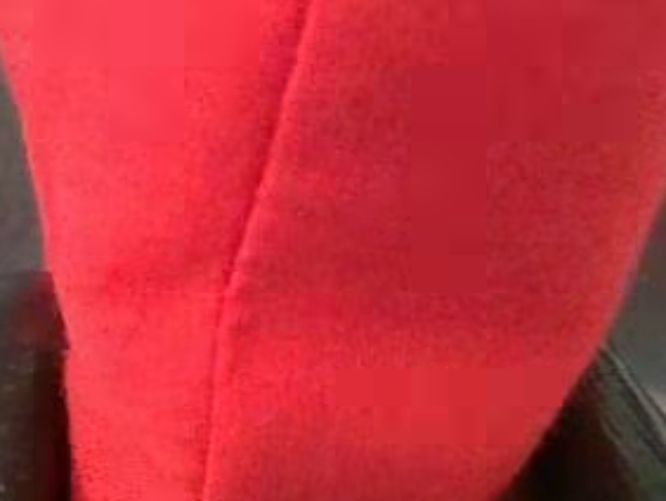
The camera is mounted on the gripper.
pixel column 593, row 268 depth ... 6.4 centimeters.
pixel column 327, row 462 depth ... 6.0 centimeters.
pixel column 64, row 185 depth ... 6.1 centimeters.
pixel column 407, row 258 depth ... 6.0 centimeters.
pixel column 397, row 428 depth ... 6.2 centimeters.
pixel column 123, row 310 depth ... 5.9 centimeters.
